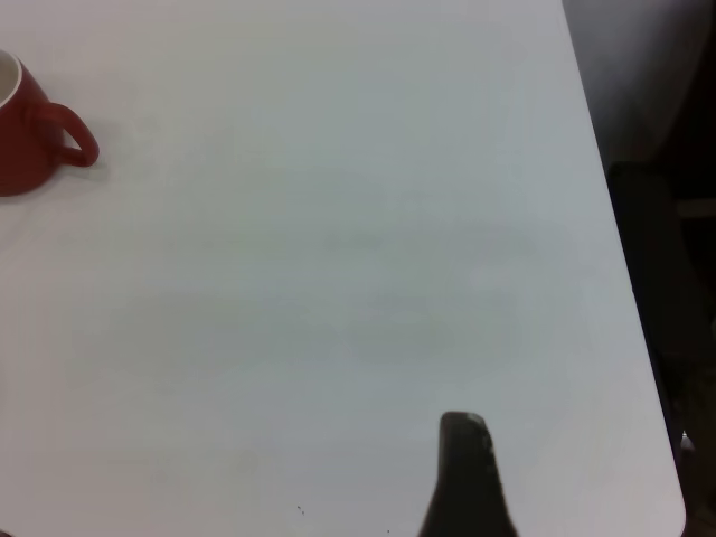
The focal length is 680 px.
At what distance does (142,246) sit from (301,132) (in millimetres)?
165

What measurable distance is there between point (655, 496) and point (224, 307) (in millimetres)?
321

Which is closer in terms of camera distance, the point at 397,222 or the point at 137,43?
the point at 397,222

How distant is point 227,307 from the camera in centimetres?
50.4

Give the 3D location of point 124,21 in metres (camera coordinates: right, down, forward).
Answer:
(-0.212, -0.236, 0.640)

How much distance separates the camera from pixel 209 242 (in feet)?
1.737

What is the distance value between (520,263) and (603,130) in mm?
608

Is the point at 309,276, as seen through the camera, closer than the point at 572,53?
Yes

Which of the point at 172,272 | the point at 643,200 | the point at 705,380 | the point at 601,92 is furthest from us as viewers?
the point at 601,92

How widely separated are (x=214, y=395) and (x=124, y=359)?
0.070 meters

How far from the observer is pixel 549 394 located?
0.479 metres

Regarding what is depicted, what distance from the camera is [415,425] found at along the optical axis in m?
0.466

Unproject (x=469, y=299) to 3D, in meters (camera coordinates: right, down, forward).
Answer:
(0.088, 0.019, 0.512)

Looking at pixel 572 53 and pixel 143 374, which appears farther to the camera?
pixel 572 53

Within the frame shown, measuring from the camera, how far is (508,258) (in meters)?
0.530

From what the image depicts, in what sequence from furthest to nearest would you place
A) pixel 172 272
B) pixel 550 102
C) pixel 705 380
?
1. pixel 705 380
2. pixel 550 102
3. pixel 172 272

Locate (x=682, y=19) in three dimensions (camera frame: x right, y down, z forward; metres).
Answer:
(0.414, -0.319, 0.859)

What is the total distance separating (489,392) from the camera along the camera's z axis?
1.569 ft

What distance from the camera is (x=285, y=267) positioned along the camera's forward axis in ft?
1.708

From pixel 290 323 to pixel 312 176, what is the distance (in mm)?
135

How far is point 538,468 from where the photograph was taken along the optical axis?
454 millimetres

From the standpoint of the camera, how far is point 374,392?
18.74 inches

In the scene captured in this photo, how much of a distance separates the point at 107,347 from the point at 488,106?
374 millimetres
